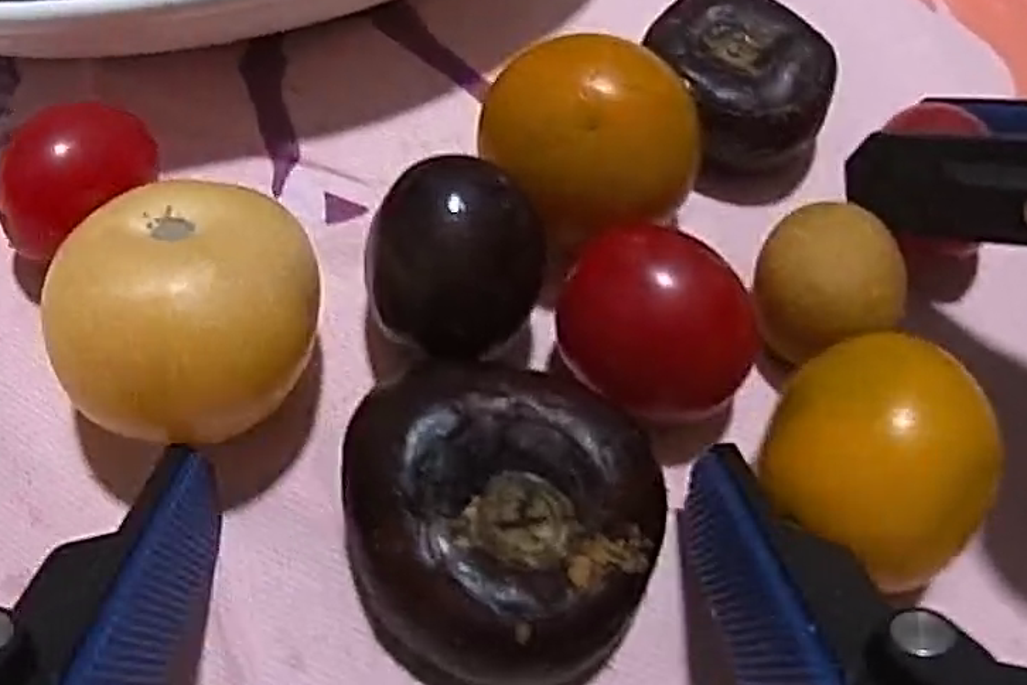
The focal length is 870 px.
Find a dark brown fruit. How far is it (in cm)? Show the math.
Pixel: (505, 501)
Edges: (348, 534), (664, 534)
Apparent size = 664 - 348 = 316 px
Actual size ~ 4.1 cm
Distance from the camera = focal length * actual size / apparent size = 870 * 4.1 / 316 = 11.3 cm
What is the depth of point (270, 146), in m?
0.169
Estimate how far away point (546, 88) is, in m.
0.137
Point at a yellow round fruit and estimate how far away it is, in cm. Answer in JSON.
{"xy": [883, 450], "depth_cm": 9.6}
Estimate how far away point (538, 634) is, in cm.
10.0
